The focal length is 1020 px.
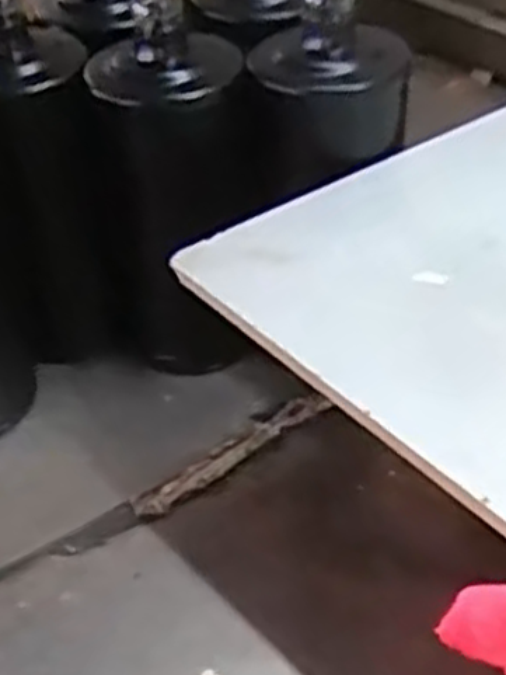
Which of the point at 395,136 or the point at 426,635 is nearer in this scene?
the point at 426,635

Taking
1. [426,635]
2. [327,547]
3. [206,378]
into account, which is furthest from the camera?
[206,378]

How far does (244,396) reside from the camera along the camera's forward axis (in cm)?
57.6

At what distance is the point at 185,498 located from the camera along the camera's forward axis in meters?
0.512

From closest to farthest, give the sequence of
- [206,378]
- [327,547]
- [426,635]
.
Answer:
1. [426,635]
2. [327,547]
3. [206,378]

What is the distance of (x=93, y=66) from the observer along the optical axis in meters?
0.523

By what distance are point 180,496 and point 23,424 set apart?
0.105 meters

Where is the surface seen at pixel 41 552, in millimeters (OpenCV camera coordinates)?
(-102, 103, 481)

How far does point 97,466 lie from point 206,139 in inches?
6.78

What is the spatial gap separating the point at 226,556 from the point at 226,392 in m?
0.125

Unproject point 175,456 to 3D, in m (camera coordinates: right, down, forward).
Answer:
(-0.041, 0.063, 0.531)

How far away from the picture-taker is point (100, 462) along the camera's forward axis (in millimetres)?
524

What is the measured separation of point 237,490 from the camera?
1.696ft

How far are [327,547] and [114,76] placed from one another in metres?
0.253

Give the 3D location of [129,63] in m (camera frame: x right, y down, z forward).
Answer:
(-0.060, -0.132, 0.515)

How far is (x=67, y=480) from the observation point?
1.691 ft

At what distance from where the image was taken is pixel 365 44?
0.513 m

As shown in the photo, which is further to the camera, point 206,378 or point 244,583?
point 206,378

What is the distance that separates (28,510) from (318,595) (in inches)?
6.07

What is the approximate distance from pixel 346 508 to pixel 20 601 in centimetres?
16.5

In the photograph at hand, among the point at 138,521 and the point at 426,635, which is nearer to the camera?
the point at 426,635

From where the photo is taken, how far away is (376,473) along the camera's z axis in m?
0.519

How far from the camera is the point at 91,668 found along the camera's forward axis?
42.2cm
